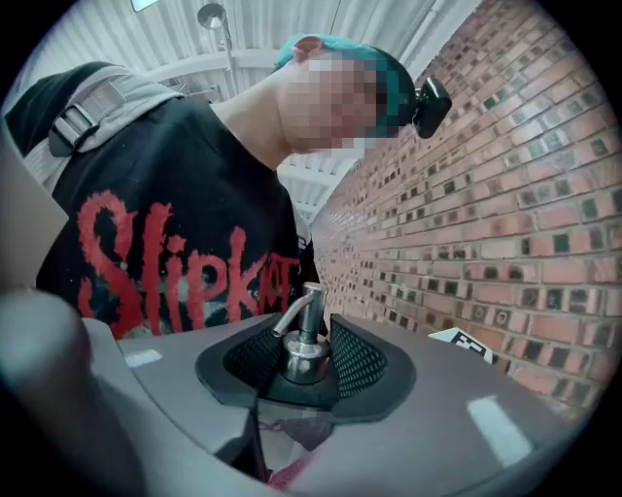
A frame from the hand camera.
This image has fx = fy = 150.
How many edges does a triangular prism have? A triangular prism has nine edges.
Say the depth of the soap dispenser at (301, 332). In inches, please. The range from the camera to the soap dispenser at (301, 332) is 3.8 inches.
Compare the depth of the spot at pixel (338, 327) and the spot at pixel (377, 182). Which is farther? Depth comparison of the spot at pixel (338, 327) and the spot at pixel (377, 182): the farther is the spot at pixel (377, 182).
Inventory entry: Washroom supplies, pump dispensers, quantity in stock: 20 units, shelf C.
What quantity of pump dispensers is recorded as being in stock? The recorded quantity in stock is 20 units.
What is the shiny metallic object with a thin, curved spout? A pump dispenser.
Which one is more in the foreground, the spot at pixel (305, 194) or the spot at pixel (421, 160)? In the comparison between the spot at pixel (305, 194) and the spot at pixel (421, 160), the closer to the camera is the spot at pixel (421, 160).
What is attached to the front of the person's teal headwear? A small black device.
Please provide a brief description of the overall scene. A person wearing a black shirt with red lettering, teal headwear and a grey strap over one shoulder leans over a gripper. The gripper's black, textured jaws are positioned around a metal pump dispenser. A brick wall rises on the right, and a pale, ridged ceiling is visible overhead.
